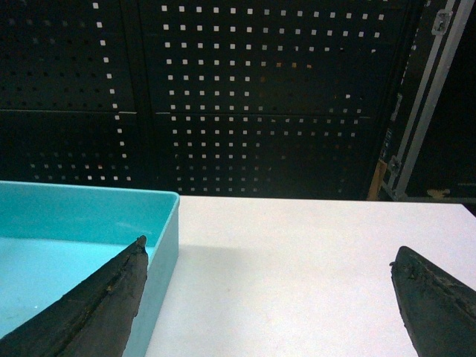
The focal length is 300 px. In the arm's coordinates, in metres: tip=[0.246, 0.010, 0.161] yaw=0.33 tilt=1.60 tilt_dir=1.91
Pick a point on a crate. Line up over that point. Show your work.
Crate: at (43, 263)
Spot straight below the gripper: below the image
Error right in the image ~ -0.286 m
Error up in the image ~ 0.225 m
Image right, in the arm's axes = (cos(yaw), sin(yaw)) = (cos(0.33), sin(0.33)) = (0.946, 0.324)
Image up, in the arm's axes = (-sin(yaw), cos(yaw)) = (-0.324, 0.946)
Move = error right * image right + error up * image up = -0.286 * (0.946, 0.324) + 0.225 * (-0.324, 0.946) = (-0.343, 0.120) m
Target = tip + move = (0.246, 0.010) + (-0.343, 0.120) = (-0.097, 0.130) m
Distance to move = sqrt((-0.343)**2 + 0.120**2) = 0.363 m
Already lined up (within 0.02 m)? 0.363 >= 0.02, so no
